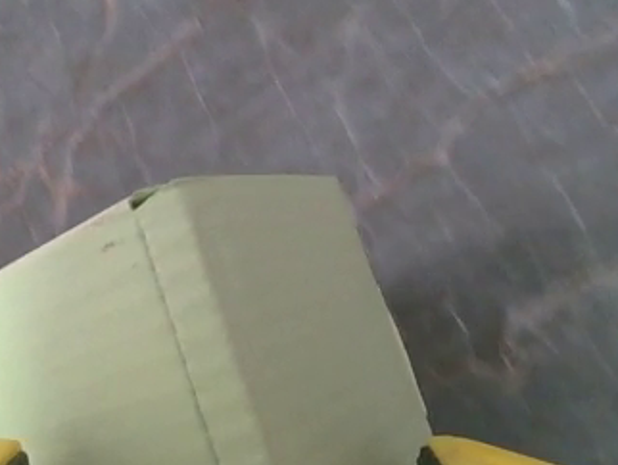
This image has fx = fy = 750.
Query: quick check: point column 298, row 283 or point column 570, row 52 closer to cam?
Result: point column 298, row 283
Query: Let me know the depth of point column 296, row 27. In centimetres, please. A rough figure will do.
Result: 18 centimeters
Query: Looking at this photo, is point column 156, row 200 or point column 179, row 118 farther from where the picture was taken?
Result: point column 179, row 118
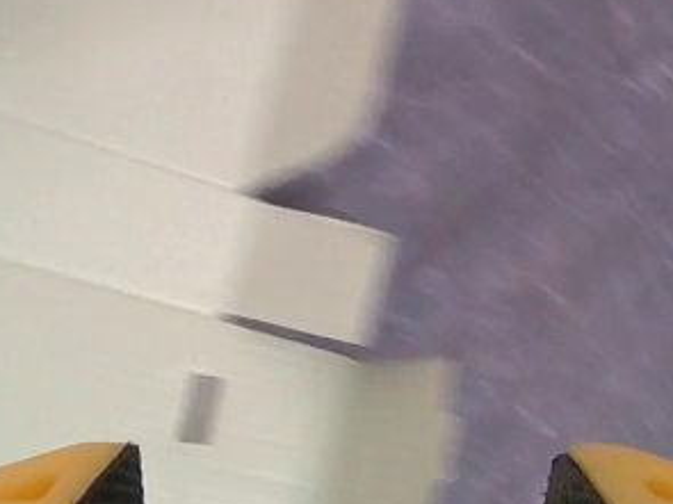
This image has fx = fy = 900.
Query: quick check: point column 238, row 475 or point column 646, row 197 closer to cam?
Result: point column 238, row 475
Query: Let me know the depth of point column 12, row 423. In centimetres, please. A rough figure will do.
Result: 25 centimeters
